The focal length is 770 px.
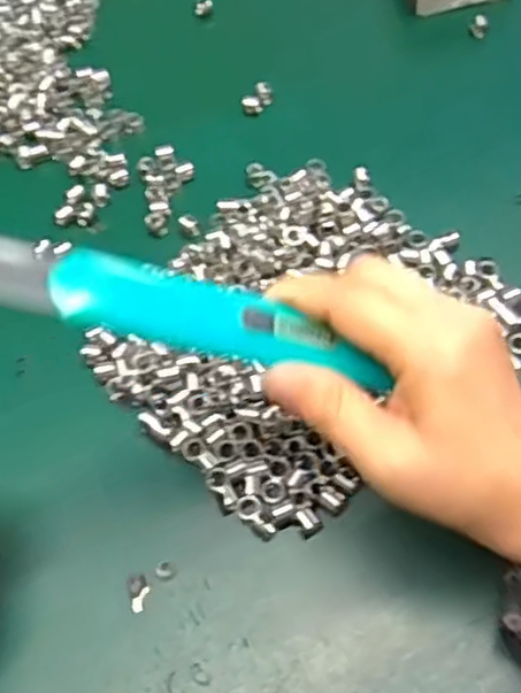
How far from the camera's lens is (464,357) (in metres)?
0.243

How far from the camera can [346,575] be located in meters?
0.320

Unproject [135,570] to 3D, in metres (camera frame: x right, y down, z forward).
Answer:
(-0.051, 0.093, 0.330)

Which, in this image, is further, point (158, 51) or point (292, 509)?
point (158, 51)

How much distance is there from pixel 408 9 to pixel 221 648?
419 mm

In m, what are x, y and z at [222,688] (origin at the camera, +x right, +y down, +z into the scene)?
(-0.014, 0.131, 0.305)

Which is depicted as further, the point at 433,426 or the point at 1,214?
the point at 1,214

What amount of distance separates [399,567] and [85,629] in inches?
5.10

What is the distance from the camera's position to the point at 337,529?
0.328m

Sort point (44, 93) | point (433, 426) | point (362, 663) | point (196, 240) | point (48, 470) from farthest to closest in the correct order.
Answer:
point (44, 93) → point (196, 240) → point (48, 470) → point (362, 663) → point (433, 426)

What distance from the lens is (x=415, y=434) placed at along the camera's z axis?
0.248 metres

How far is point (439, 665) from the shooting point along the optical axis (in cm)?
29.9

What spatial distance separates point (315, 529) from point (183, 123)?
261 mm

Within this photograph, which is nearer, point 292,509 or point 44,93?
point 292,509

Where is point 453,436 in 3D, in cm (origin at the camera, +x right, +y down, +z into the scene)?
(6.2, 2.8, 24.4)

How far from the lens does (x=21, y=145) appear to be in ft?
1.509

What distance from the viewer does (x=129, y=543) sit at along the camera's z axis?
1.100 feet

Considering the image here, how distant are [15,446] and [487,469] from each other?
22.1 centimetres

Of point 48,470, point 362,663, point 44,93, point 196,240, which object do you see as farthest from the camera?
point 44,93

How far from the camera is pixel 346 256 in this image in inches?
15.40

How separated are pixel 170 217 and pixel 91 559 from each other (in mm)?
182

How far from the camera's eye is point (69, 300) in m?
0.237

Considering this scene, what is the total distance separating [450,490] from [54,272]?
0.142 meters
